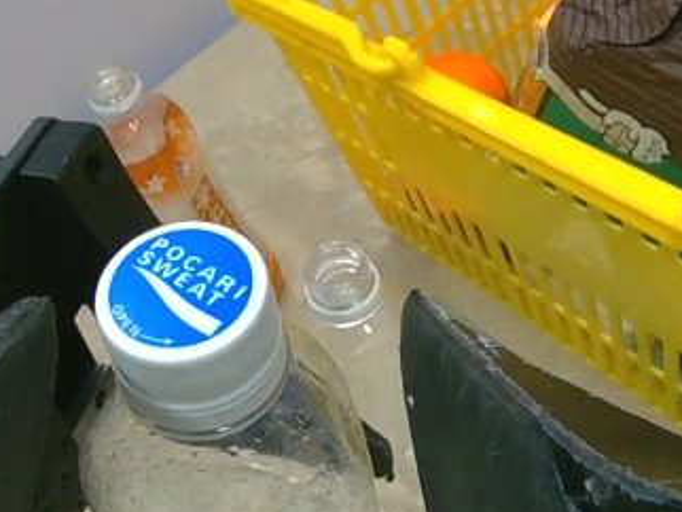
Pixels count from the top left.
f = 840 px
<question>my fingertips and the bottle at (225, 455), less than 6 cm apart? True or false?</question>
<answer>true</answer>
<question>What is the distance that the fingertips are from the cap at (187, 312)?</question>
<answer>Distance is 17 mm.</answer>
